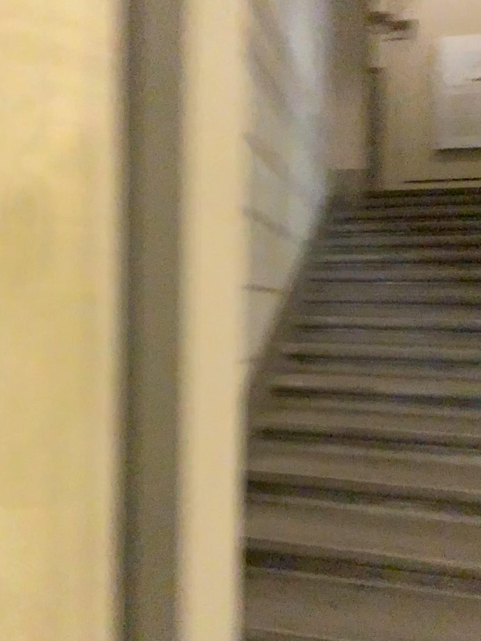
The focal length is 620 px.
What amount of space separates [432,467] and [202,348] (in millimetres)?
1493

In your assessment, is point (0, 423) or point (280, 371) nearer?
point (0, 423)

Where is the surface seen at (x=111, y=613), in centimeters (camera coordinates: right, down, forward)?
(-21, 47, 100)

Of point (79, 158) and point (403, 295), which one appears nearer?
point (79, 158)

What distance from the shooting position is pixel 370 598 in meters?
1.92

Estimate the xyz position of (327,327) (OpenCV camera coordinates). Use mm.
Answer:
(488, 41, 3503)

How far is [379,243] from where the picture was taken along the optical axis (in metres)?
4.71

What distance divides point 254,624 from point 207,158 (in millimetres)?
1354

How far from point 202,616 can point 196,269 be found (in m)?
0.78

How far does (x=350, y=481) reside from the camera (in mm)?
2368

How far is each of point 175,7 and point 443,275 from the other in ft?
11.7

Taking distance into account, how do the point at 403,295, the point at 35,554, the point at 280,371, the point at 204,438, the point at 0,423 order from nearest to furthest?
the point at 0,423, the point at 35,554, the point at 204,438, the point at 280,371, the point at 403,295

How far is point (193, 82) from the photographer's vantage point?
1.12 metres

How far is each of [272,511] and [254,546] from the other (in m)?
0.16

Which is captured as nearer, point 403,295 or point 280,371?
point 280,371

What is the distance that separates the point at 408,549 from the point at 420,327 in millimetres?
1585

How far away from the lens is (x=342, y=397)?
287cm

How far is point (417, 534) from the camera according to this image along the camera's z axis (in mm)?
2120

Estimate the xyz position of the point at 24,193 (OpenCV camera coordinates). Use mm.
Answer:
(-256, -150, 745)

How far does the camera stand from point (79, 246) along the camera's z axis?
774mm

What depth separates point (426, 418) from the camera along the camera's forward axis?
2667mm

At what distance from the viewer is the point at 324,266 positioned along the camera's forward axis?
437 centimetres

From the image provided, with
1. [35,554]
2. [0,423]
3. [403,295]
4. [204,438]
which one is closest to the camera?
[0,423]
